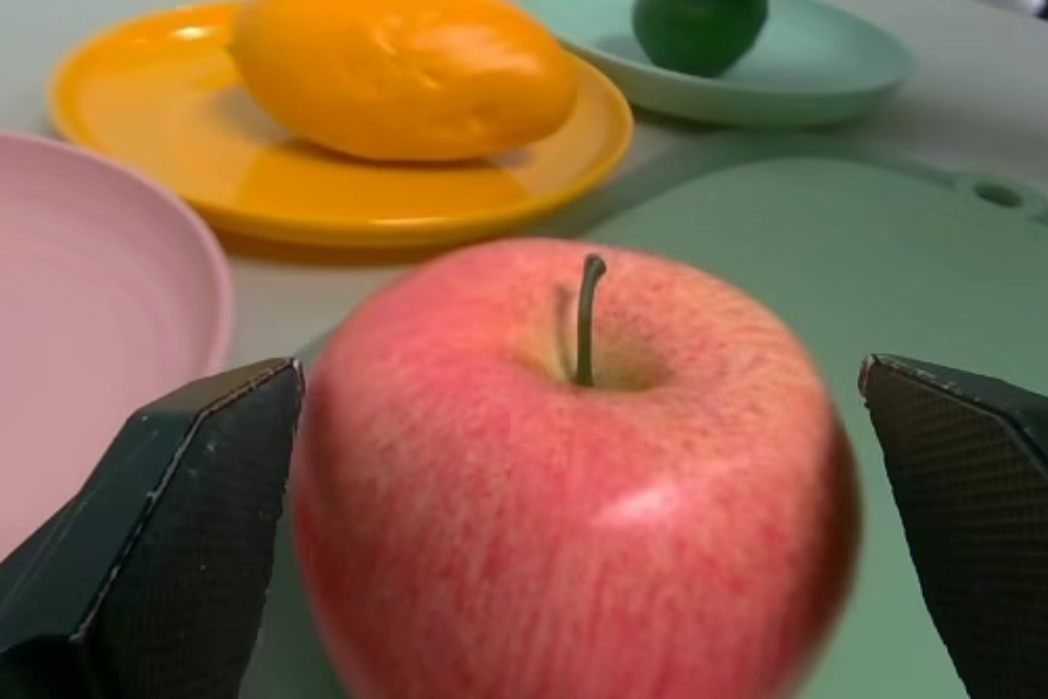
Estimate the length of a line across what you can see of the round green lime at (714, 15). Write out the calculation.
True span ≈ 6.1 cm
Endpoints: (630, 15), (768, 15)
Span in the image = 768 - 630 = 138 px
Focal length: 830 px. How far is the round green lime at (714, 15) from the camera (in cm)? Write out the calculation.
Distance = focal length × true span / span in the image = 830 × 6.1 / 138 = 36.7 cm
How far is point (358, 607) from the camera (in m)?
0.089
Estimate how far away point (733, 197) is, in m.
0.292
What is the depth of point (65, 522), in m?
0.064
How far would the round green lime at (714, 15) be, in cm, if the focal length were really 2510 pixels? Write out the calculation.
Distance = focal length × true span / span in the image = 2510 × 6.1 / 138 = 110.9 cm
